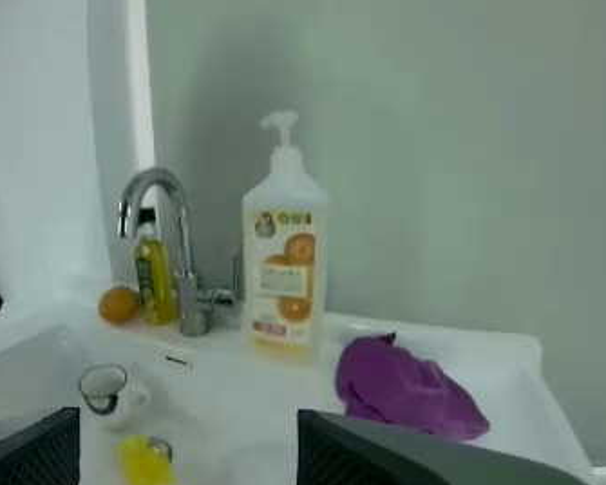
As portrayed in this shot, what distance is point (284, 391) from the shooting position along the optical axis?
0.323 metres

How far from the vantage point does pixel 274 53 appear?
0.505 metres

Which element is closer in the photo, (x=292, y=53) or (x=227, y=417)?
(x=227, y=417)

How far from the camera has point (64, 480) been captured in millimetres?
42

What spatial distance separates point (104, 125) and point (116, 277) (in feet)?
1.125

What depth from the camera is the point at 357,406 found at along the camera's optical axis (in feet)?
0.937

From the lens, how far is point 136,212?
0.243m

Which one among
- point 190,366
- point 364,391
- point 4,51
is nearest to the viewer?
point 364,391

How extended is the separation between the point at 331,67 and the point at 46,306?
2.535 feet

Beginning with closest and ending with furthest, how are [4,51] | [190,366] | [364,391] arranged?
[364,391]
[190,366]
[4,51]

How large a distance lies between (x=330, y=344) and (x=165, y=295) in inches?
10.63

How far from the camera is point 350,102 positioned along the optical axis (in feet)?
1.640

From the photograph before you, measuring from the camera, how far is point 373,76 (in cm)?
48.4

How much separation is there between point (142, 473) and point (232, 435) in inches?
5.53

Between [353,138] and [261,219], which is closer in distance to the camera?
[261,219]

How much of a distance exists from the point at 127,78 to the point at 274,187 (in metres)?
0.535

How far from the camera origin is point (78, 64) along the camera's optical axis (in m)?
0.408

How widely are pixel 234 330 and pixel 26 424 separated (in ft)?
1.266

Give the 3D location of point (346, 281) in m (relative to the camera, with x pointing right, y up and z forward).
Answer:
(0.086, -0.074, 0.557)

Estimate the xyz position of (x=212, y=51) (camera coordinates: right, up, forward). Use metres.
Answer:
(-0.163, 0.424, 0.524)

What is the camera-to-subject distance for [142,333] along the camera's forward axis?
0.372 m

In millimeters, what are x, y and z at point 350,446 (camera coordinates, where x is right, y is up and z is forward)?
(14, -46, 57)

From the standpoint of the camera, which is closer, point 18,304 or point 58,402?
point 58,402
